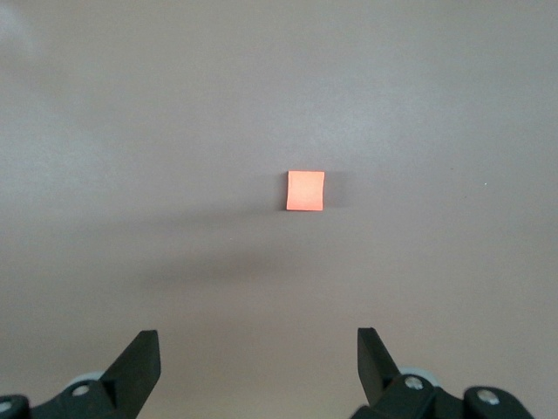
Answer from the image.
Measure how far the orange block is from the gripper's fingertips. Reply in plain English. It's 15.8 in.
